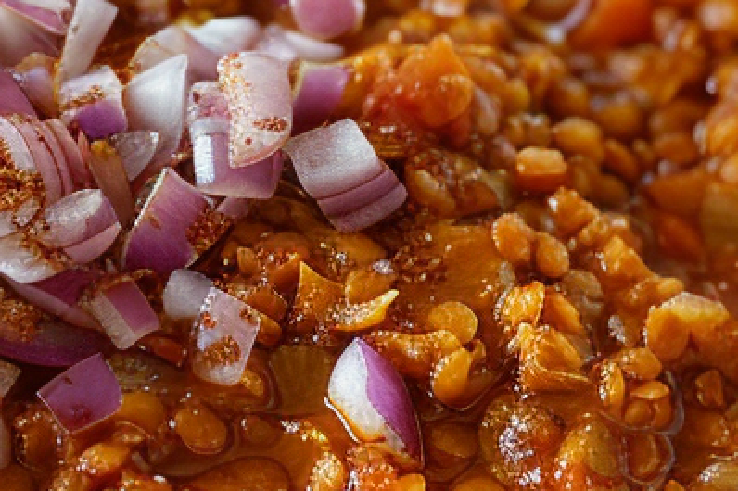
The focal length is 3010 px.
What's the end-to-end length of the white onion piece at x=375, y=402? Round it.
2 centimeters
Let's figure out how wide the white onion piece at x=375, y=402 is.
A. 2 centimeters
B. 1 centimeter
B. 1 centimeter
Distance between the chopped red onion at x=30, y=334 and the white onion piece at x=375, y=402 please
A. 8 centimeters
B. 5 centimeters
B. 5 centimeters
